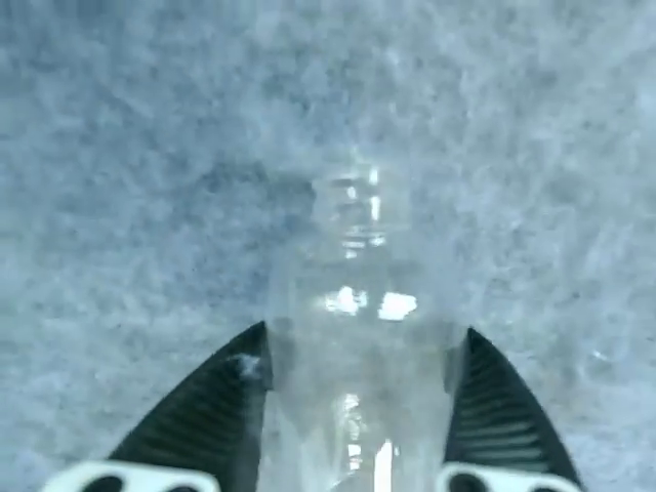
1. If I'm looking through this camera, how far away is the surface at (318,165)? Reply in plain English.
Approximately 10.4 centimeters.
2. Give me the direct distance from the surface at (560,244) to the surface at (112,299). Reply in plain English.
Looks like 11.4 centimeters.
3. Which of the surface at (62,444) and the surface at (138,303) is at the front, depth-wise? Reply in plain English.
The closer one is the surface at (138,303).
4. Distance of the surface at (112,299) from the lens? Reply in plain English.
The surface at (112,299) sits about 12.2 centimeters away.
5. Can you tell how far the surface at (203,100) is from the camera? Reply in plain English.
The surface at (203,100) sits about 9.9 centimeters away.
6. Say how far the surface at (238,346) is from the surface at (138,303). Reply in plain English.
~3.3 centimeters
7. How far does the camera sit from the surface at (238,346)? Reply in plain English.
That's 10.9 centimeters.
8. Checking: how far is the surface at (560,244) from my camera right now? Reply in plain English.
Close to 10.9 centimeters.
